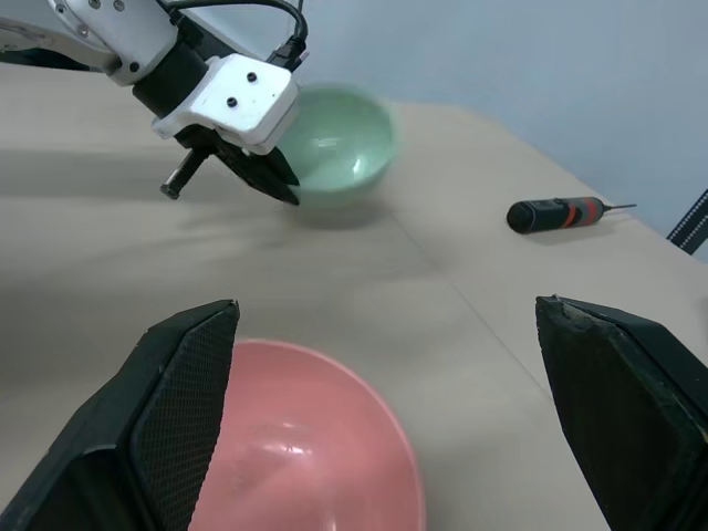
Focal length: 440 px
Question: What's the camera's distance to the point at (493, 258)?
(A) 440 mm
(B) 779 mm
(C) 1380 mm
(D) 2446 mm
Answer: A

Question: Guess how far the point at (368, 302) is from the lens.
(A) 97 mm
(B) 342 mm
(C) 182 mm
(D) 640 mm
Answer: B

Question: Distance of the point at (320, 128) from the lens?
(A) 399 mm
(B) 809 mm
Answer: A

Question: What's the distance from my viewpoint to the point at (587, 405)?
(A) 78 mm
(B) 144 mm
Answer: A

